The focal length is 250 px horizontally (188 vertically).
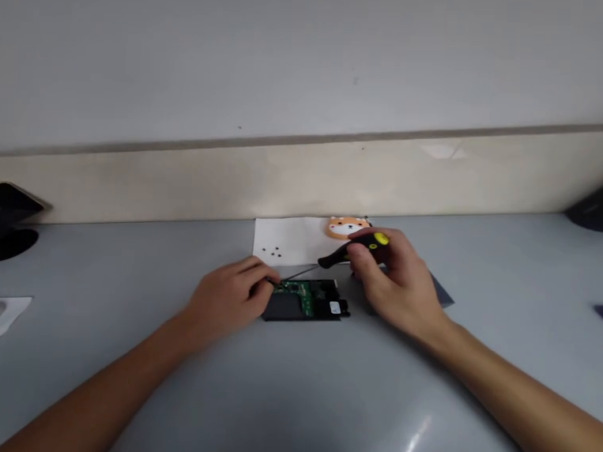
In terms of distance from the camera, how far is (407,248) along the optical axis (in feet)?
0.830

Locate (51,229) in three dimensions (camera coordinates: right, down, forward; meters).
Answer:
(-0.472, 0.009, 0.397)

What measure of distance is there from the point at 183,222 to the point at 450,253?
45.2 centimetres

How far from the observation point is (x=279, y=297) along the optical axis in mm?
326

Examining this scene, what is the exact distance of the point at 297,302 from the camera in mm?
322

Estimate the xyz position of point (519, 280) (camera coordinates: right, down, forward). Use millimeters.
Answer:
(330, 111, 443)

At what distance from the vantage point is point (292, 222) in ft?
1.434

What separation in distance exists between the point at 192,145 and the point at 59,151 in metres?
0.192

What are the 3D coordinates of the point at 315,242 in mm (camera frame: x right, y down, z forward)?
(20, 36, 403)

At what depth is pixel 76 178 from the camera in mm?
324

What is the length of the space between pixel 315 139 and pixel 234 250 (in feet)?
0.785

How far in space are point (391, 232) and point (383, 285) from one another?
6.8 centimetres

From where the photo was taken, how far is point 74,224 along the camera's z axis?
40.1cm

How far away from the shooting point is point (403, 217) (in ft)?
1.503

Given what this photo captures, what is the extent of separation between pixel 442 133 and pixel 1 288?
69.2 centimetres

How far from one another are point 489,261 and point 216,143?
47.9cm

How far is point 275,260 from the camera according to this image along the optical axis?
37.5 centimetres

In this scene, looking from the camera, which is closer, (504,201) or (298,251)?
(298,251)

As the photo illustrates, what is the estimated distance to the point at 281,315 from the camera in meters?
0.309
